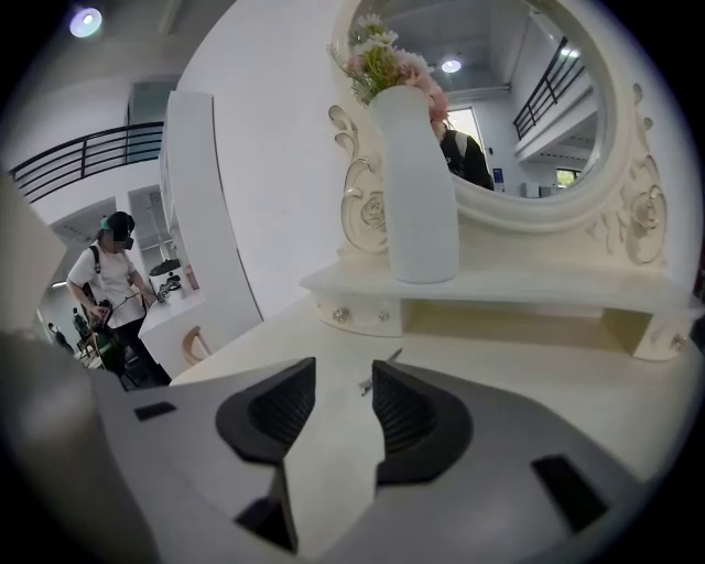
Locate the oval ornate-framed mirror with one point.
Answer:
[635, 208]

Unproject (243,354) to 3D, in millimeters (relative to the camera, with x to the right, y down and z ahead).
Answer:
(-186, 132, 264)

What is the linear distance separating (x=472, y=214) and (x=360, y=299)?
0.685 ft

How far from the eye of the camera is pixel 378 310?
0.232 meters

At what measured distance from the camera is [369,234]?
30.8 centimetres

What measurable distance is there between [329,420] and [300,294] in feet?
1.572

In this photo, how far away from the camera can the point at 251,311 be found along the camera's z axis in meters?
0.867

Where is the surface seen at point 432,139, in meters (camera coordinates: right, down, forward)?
(0.097, -0.160, 0.140)

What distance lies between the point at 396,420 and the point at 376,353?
0.505ft

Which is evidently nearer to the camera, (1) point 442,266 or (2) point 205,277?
(1) point 442,266

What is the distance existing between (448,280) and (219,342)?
0.995m

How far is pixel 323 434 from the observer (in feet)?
0.420

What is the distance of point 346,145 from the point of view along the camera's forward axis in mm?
267

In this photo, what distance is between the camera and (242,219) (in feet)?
2.121

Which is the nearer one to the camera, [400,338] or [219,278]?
[400,338]

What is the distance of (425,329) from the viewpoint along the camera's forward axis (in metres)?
0.243

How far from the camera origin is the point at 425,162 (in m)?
0.148

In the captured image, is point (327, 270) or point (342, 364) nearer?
point (342, 364)
